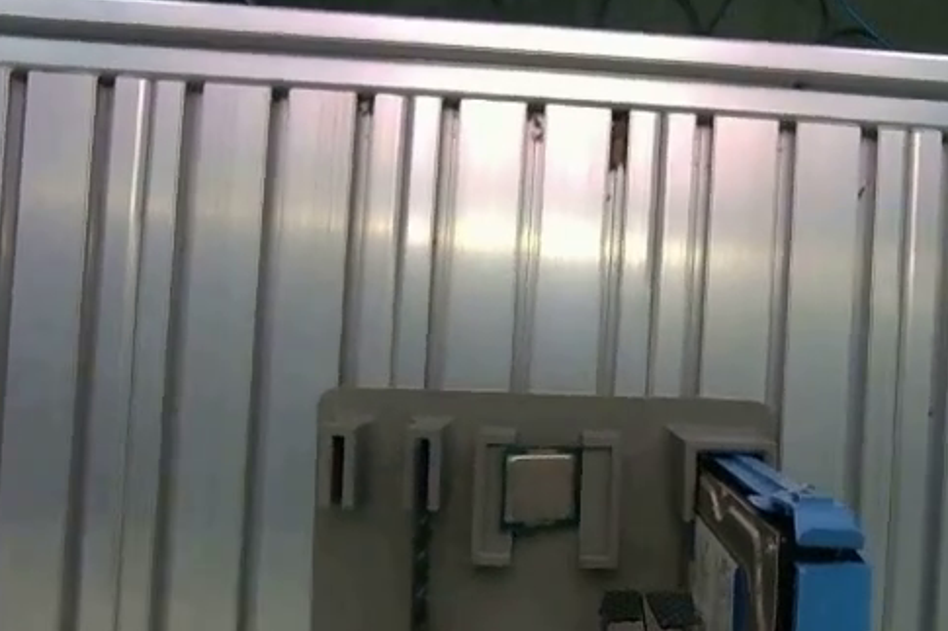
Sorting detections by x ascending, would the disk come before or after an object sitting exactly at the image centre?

after

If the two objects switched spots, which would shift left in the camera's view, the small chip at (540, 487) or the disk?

the disk

